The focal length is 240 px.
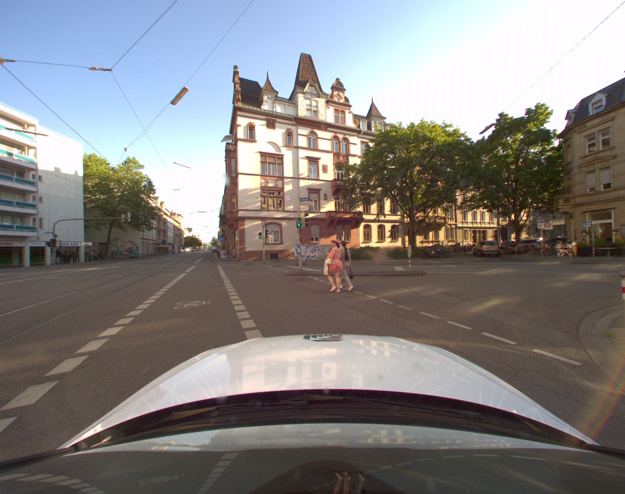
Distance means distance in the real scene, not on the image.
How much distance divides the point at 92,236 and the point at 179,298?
59.2 metres

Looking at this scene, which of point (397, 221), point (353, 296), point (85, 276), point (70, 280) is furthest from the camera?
point (397, 221)

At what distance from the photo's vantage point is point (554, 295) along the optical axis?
6690 millimetres

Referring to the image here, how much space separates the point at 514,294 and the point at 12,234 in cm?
4561

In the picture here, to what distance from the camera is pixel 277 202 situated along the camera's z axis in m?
28.5

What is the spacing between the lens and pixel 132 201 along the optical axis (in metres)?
44.8

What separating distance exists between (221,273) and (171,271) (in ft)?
17.9

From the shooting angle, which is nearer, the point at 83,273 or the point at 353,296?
the point at 353,296

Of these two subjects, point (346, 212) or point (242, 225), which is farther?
point (346, 212)

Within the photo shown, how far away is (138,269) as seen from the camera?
66.4 feet

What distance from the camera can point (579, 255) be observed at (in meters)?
19.2

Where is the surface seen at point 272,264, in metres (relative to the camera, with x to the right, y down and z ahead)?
(-3.64, 1.56, 22.04)

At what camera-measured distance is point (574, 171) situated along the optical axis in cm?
2283

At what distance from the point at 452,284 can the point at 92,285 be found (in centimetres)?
1564

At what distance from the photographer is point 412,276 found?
428 inches

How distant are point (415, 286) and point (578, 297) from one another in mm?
4232

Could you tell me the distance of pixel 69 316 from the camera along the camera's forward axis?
5.97 meters

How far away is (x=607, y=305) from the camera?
5619 millimetres

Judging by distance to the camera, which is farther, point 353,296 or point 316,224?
point 316,224

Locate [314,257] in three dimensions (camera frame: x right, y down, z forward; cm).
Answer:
(30, 102, 2534)

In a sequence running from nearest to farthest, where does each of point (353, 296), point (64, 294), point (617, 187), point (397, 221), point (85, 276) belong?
point (353, 296)
point (64, 294)
point (85, 276)
point (617, 187)
point (397, 221)

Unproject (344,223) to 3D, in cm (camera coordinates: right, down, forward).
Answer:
(427, -303, 3155)

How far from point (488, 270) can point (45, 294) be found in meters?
19.6
